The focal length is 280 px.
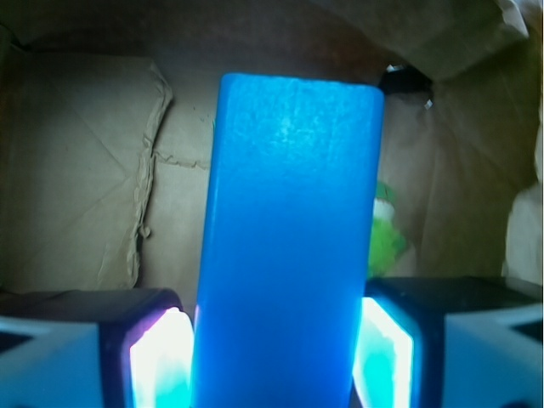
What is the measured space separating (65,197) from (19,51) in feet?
0.34

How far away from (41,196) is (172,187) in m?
0.08

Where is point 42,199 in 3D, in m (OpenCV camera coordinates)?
(-0.131, -0.005, 0.163)

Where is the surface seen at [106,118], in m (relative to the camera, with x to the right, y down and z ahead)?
(-0.097, -0.057, 0.174)

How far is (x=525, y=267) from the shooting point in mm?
93

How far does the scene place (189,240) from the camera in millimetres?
176

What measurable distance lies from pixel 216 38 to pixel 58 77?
106 millimetres

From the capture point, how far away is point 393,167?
0.18m

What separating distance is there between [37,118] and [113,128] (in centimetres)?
4.8

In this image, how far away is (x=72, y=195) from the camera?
0.545 ft

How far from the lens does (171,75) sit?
18.4 cm

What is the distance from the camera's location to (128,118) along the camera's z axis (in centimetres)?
17.6

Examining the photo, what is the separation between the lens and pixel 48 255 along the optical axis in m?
0.16

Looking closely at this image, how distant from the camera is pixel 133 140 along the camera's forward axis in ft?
0.58

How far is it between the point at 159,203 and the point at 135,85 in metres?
0.08

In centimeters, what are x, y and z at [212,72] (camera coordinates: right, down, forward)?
(-3.1, -9.2, 18.9)

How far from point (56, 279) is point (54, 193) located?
52 millimetres

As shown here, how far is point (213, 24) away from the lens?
0.16m
